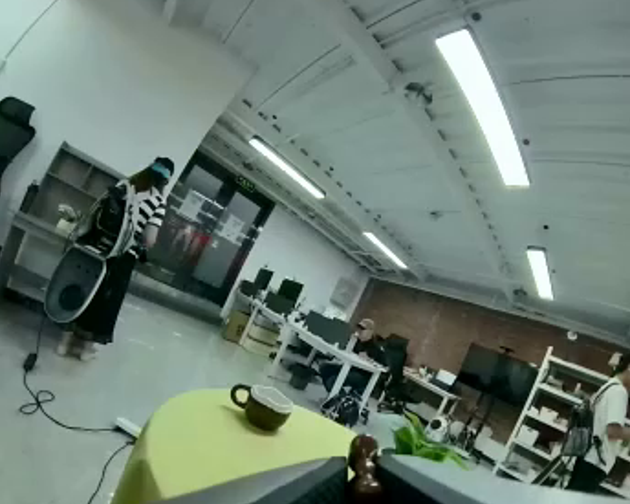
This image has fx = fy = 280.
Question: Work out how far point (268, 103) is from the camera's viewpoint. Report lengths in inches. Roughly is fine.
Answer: 123 inches

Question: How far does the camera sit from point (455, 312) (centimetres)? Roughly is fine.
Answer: 445 centimetres

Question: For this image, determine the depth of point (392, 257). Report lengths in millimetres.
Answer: 4690 millimetres

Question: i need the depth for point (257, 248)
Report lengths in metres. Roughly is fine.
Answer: 4.86 metres

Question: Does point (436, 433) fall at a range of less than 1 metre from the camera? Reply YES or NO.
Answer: NO

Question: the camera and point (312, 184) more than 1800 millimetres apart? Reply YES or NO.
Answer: YES

